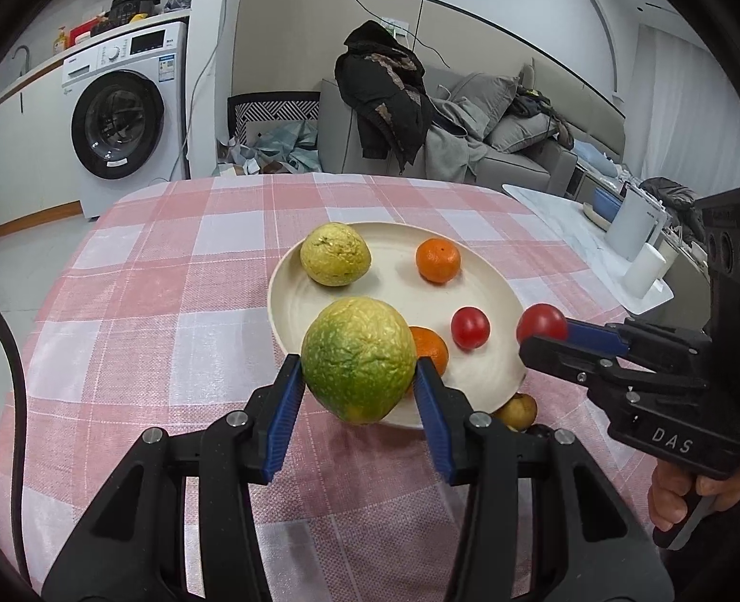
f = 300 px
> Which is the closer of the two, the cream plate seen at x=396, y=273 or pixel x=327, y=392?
pixel x=327, y=392
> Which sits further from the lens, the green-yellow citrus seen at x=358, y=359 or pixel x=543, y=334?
pixel x=543, y=334
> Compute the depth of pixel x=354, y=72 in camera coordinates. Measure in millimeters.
786
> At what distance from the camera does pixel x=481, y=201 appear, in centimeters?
43.5
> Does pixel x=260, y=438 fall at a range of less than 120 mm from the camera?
Yep
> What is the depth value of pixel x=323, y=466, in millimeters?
139
